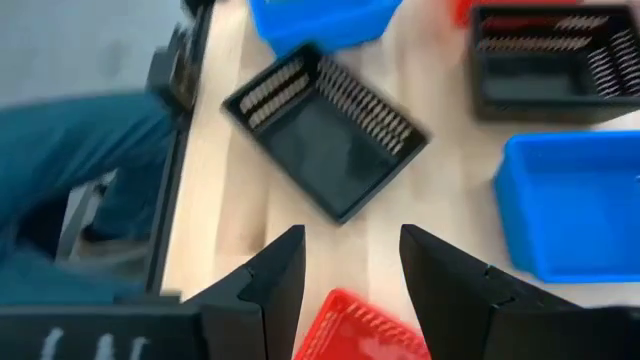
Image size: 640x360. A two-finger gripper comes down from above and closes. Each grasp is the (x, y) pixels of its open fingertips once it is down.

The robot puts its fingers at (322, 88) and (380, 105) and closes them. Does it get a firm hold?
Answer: No

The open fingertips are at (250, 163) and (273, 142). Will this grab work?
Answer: Yes

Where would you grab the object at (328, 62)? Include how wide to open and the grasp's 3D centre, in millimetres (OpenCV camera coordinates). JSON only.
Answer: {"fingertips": [[331, 115], [370, 79]], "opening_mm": 57, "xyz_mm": [27, -84, 322]}

